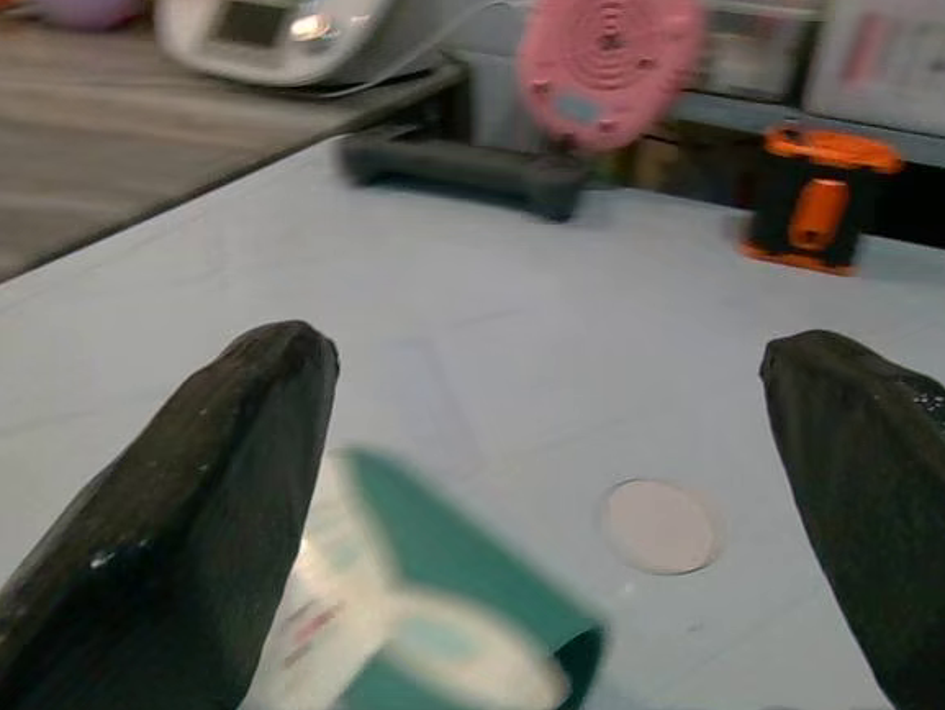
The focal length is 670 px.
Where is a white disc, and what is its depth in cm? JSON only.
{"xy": [657, 522], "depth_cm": 27.2}
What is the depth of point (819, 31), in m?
0.51
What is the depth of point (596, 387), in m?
0.34
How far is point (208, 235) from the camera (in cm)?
44.9
